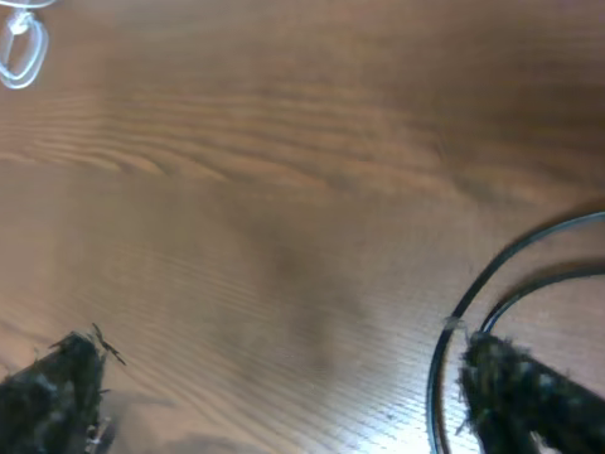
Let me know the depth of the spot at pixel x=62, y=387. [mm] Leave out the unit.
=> 83
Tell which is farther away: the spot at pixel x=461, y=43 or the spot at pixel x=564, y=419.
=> spot at pixel x=461, y=43
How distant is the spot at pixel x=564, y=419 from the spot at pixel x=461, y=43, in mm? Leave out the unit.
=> 230
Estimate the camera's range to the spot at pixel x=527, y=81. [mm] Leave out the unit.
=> 228
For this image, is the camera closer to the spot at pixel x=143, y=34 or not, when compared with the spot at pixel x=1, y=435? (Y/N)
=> N.
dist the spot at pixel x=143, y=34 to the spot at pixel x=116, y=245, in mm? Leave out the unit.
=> 212
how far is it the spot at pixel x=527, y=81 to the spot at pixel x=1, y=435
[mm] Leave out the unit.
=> 262
